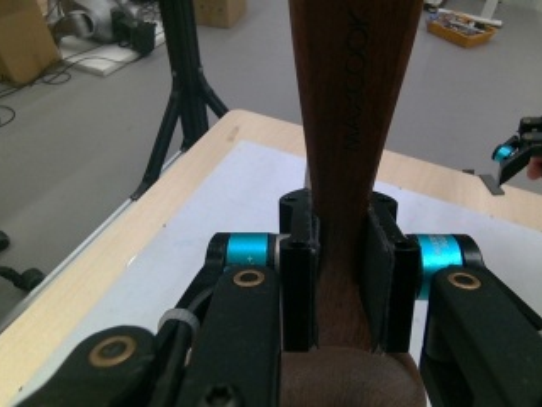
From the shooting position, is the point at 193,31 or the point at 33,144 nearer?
the point at 193,31

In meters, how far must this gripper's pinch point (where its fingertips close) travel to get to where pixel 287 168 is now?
0.428

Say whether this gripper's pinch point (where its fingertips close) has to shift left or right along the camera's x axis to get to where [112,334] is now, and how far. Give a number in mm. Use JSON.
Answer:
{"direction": "left", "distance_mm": 43}

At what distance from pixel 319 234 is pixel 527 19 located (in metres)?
3.727

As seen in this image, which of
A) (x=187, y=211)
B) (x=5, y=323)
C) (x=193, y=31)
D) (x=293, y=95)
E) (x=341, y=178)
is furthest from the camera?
(x=293, y=95)

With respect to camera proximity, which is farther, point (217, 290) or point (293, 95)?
point (293, 95)

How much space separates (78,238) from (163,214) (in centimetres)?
90.4

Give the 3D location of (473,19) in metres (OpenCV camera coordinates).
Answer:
(1.480, -1.346, 2.562)

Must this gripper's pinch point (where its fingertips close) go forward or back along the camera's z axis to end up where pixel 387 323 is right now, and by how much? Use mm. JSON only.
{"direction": "back", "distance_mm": 34}

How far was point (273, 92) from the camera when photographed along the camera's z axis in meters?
1.918

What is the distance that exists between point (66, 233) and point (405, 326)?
4.492ft

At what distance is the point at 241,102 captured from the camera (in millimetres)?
1843

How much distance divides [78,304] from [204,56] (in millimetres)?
2046

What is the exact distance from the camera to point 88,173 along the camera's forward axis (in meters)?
1.464

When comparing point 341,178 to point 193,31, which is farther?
point 193,31

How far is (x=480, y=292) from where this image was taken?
6.2cm

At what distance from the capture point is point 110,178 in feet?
4.740

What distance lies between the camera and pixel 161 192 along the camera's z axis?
0.517 m

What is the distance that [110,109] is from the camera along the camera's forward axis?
1.775m

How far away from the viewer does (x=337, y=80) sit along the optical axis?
0.067 m

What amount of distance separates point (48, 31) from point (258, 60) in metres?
1.078

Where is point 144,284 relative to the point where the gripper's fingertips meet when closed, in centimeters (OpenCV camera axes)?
(-15.2, 7.8, 29.0)

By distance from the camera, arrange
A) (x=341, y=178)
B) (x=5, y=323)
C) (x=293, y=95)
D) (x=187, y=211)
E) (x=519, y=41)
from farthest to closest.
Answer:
(x=519, y=41) > (x=293, y=95) > (x=5, y=323) > (x=187, y=211) > (x=341, y=178)

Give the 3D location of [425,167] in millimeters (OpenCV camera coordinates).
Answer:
(245, -58, 564)

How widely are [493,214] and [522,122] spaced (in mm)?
223

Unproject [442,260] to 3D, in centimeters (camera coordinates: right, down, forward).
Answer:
(3.6, 1.2, 7.5)

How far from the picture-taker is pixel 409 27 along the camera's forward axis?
0.060 m
